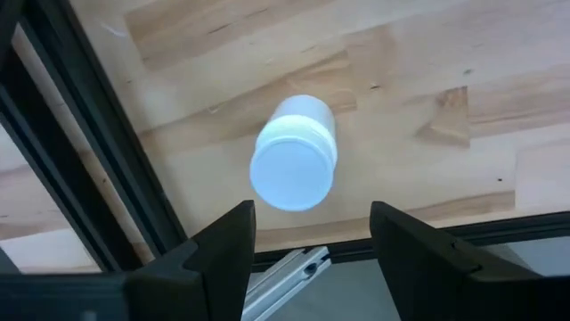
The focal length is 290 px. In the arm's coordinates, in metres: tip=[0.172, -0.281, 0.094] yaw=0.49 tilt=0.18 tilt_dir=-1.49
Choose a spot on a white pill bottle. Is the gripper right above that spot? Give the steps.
White pill bottle: at (294, 160)
Where the gripper would land: (313, 195)
Offset right in the picture ≈ -0.008 m
Offset up in the picture ≈ 0.015 m
Picture right, in the arm's axes = (cos(yaw), sin(yaw)) = (cos(0.49), sin(0.49)) = (0.882, 0.471)
Picture up, in the arm's axes = (-sin(yaw), cos(yaw)) = (-0.471, 0.882)
Move = offset right × picture right + offset up × picture up = -0.008 × (0.882, 0.471) + 0.015 × (-0.471, 0.882) = (-0.014, 0.009) m
Target = tip + move = (0.172, -0.281) + (-0.014, 0.009) = (0.158, -0.272) m
Length of the move = √((-0.014)² + 0.009²) = 0.017 m
Lined up (within 0.02 m)? 0.017 < 0.02, so yes
